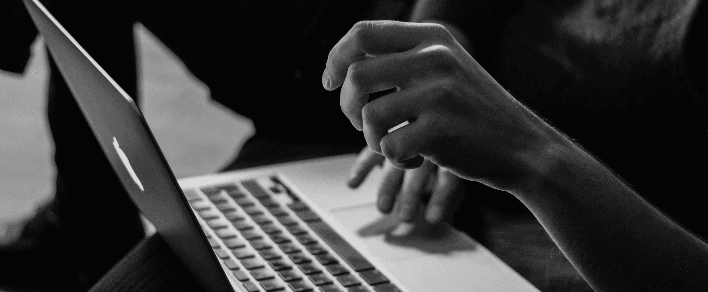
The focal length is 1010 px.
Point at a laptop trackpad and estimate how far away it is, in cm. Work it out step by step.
Pixel: (400, 244)
Edge pixels: (330, 213), (472, 250)
Size in pixels = √((472 - 330)² + (250 - 213)²) = 147 px
Actual size ≈ 10.6 cm
Distance from the camera = focal length × actual size / size in pixels = 1010 × 10.6 / 147 = 72.8 cm
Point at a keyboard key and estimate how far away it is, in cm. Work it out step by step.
Pixel: (340, 246)
Edge pixels: (311, 222), (368, 268)
Size in pixels = √((368 - 311)² + (268 - 222)²) = 73 px
Actual size ≈ 5.1 cm
Distance from the camera = focal length × actual size / size in pixels = 1010 × 5.1 / 73 = 70.6 cm
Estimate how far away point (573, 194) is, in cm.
57.9
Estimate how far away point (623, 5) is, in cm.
82.8
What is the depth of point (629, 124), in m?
0.822
